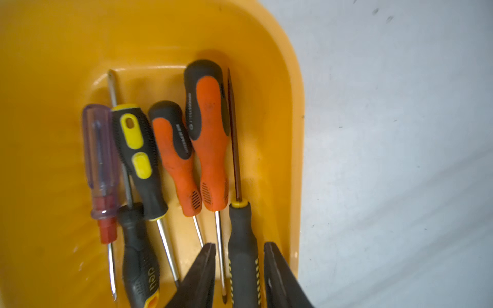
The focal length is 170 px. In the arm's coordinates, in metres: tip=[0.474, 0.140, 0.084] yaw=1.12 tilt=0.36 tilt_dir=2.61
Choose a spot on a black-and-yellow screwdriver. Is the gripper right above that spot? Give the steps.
Black-and-yellow screwdriver: pixel (243, 240)
Going straight down, the gripper lands at: (239, 217)
Error right in the picture ≈ 0.004 m
Error up in the picture ≈ -0.017 m
Picture right, in the arm's axes = (cos(yaw), sin(yaw)) = (cos(1.12), sin(1.12)) = (0.436, 0.900)
Picture up, in the arm's axes = (-sin(yaw), cos(yaw)) = (-0.900, 0.436)
Move = error right × picture right + error up × picture up = 0.004 × (0.436, 0.900) + (-0.017) × (-0.900, 0.436) = (0.017, -0.004) m
Goal = tip + move = (0.474, 0.140) + (0.017, -0.004) = (0.491, 0.136) m
Distance to move = √(0.017² + (-0.004)²) = 0.017 m
Lined up (within 0.02 m)? 0.017 < 0.02, so yes
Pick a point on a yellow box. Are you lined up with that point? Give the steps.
Yellow box: pixel (293, 107)
Going straight down, the gripper lands at: (239, 217)
Error right in the picture ≈ 0.025 m
Error up in the picture ≈ 0.072 m
Picture right, in the arm's axes = (cos(yaw), sin(yaw)) = (cos(1.12), sin(1.12)) = (0.436, 0.900)
Picture up, in the arm's axes = (-sin(yaw), cos(yaw)) = (-0.900, 0.436)
Move = error right × picture right + error up × picture up = 0.025 × (0.436, 0.900) + 0.072 × (-0.900, 0.436) = (-0.054, 0.054) m
Goal = tip + move = (0.474, 0.140) + (-0.054, 0.054) = (0.420, 0.194) m
Distance to move = √((-0.054)² + 0.054²) = 0.076 m
Lined up (within 0.02 m)? 0.076 ≥ 0.02, so no
